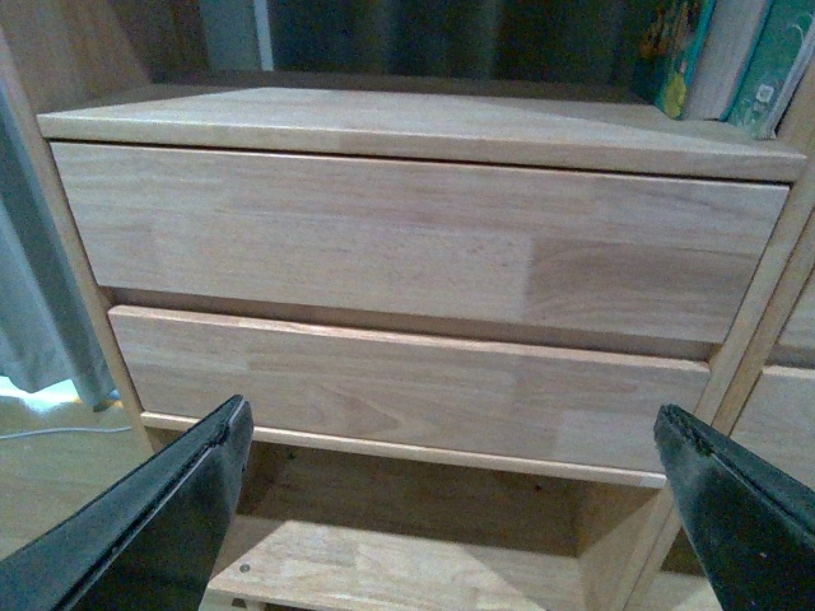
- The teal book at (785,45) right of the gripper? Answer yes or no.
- yes
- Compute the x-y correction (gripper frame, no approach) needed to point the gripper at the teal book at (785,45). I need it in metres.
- 0.253 m to the right, 0.055 m up
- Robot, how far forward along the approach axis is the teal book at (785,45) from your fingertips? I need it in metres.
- 0.316 m
